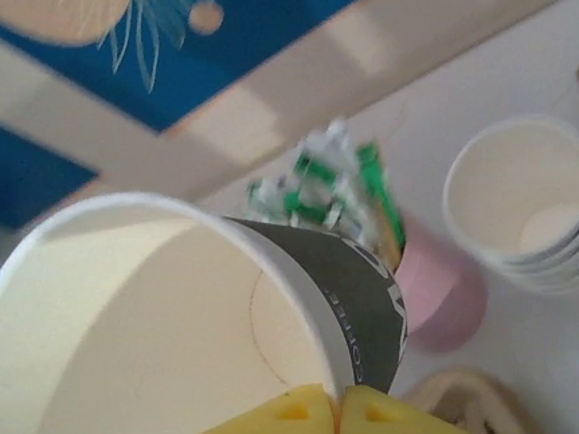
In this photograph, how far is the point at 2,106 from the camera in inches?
26.53

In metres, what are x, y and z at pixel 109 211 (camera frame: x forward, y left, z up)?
(0.108, 0.036, 0.001)

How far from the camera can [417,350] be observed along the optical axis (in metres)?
0.492

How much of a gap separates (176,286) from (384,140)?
1.689 feet

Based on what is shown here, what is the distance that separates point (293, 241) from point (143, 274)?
0.048 meters

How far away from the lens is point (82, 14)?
0.565 meters

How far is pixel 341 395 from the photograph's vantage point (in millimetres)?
84

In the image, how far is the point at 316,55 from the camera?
62.3cm

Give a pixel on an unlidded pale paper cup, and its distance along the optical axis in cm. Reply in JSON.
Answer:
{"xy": [135, 359], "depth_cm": 14.6}

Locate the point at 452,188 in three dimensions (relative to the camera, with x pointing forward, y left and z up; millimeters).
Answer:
(323, -102, 18)

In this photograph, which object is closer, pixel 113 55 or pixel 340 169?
pixel 340 169

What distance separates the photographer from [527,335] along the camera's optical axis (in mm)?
439

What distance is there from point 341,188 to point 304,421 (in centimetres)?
26.1

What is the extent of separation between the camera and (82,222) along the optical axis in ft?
0.367

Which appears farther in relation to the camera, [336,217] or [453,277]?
[453,277]

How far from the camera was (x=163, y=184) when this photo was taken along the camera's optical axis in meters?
0.827

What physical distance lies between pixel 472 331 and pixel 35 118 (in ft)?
1.913
